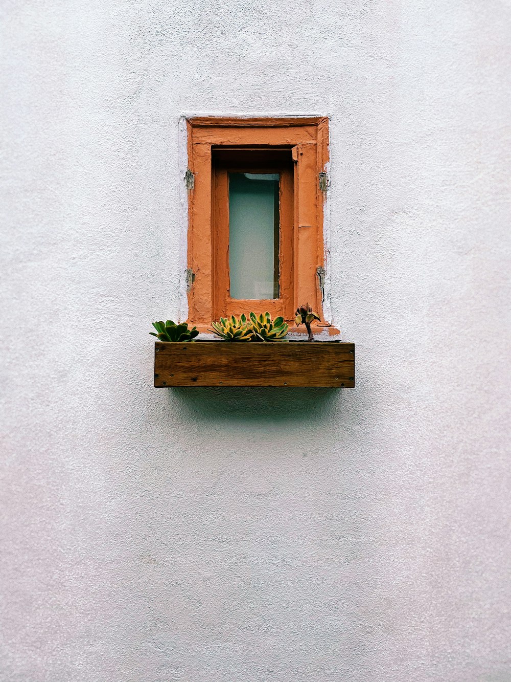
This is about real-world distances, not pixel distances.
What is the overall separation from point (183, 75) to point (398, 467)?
5.57ft

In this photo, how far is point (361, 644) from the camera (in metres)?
1.95

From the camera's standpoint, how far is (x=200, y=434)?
2027mm

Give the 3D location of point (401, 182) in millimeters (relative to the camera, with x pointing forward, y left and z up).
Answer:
(2080, -560, 606)

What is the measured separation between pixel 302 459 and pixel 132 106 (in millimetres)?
1496

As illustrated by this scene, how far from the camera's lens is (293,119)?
2070mm

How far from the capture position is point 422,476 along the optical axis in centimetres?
203

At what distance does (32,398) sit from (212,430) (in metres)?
0.69

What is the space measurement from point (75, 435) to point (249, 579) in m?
0.83

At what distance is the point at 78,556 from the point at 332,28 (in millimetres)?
2217

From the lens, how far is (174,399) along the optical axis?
80.3 inches

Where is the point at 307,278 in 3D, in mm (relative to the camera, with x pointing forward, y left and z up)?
(2082, -199, 241)

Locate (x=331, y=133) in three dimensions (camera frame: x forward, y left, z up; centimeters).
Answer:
(208, -29, 80)

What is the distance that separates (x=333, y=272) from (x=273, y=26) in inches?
38.5

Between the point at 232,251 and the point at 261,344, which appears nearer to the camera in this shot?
the point at 261,344

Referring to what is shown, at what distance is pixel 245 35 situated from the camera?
2.09m

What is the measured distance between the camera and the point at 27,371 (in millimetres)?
2059

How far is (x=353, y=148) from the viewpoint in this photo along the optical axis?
81.8 inches

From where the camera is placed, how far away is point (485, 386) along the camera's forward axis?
6.77 ft
